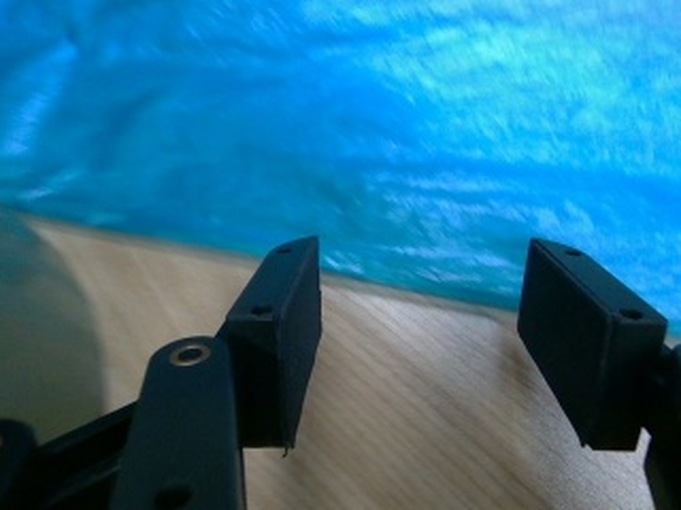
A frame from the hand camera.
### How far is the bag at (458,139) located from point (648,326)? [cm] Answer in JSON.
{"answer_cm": 9}

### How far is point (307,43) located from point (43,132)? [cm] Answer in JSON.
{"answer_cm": 9}

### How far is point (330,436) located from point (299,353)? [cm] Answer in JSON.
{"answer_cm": 4}

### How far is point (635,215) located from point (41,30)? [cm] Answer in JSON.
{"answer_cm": 22}

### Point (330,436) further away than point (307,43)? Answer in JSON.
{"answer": false}

